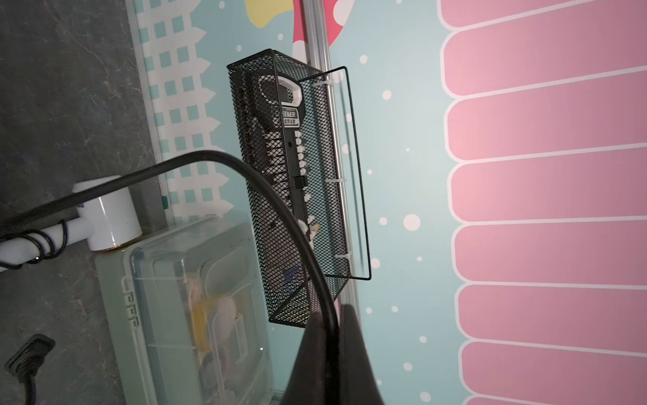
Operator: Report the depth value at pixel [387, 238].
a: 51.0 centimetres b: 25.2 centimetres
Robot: a
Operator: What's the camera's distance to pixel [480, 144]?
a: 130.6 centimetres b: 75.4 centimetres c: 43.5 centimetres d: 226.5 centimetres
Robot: c
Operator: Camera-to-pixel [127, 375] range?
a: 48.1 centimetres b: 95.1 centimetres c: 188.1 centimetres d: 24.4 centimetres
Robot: a
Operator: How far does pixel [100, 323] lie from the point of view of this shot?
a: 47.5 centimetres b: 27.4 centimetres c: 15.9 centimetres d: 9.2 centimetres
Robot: a
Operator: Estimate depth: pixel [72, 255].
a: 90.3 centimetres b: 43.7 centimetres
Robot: b
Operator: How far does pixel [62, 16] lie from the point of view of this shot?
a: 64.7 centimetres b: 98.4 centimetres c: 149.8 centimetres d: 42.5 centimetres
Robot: d
